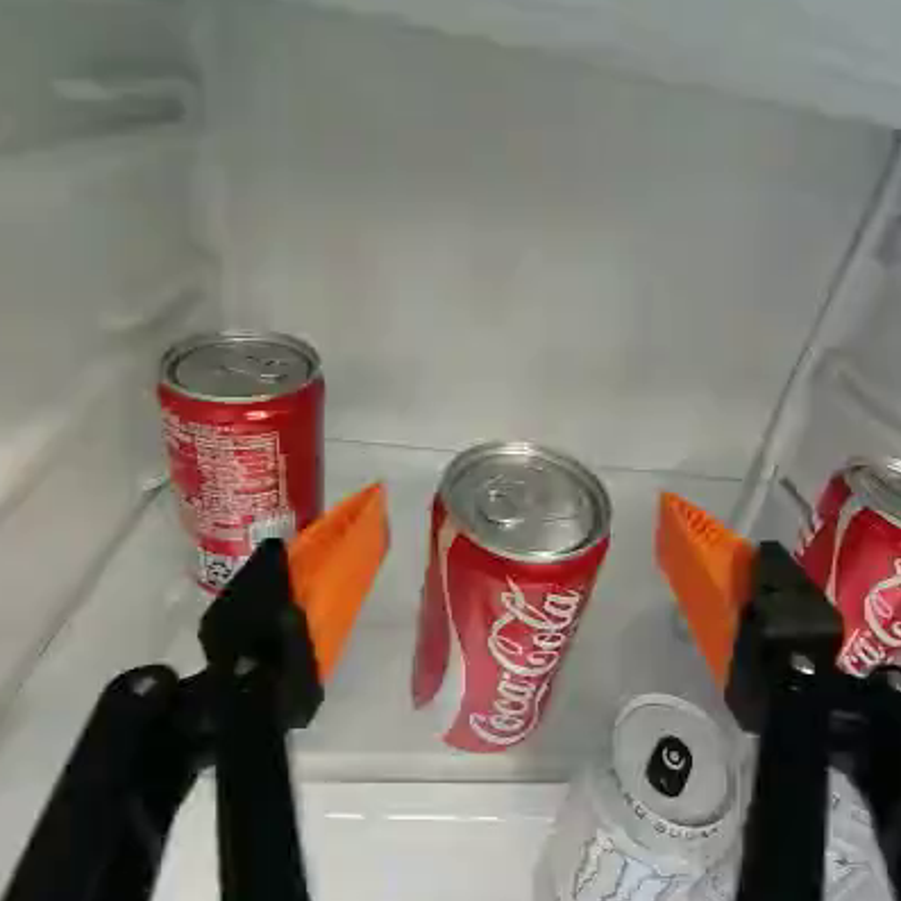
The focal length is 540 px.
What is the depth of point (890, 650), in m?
0.213
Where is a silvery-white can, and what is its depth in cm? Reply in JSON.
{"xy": [666, 804], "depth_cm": 21.1}
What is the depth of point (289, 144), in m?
0.284
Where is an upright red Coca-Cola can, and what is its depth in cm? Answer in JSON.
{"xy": [511, 611], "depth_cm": 15.8}
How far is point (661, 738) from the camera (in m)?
0.229
